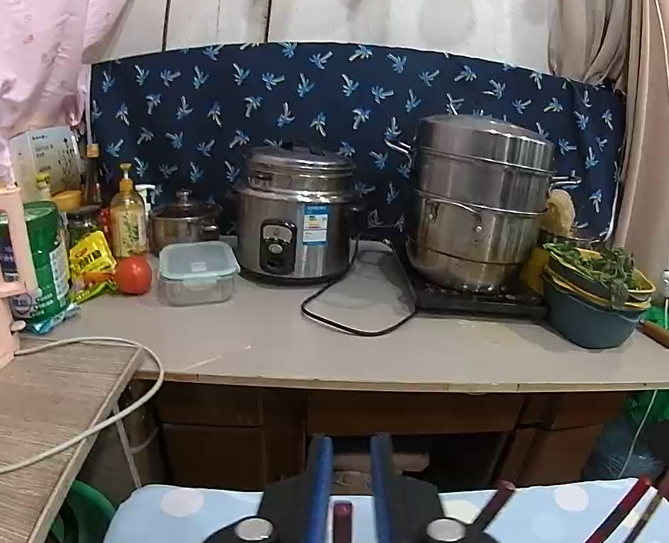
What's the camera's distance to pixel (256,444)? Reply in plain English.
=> The z-distance from the camera to pixel (256,444) is 0.775 metres.
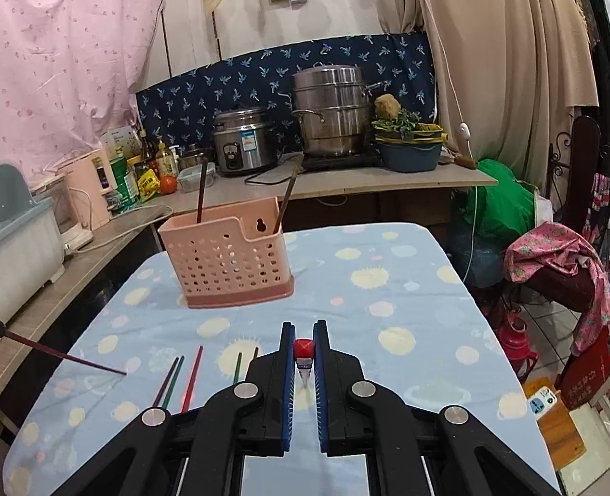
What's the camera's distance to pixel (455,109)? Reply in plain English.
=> The z-distance from the camera to pixel (455,109) is 1.058 metres.
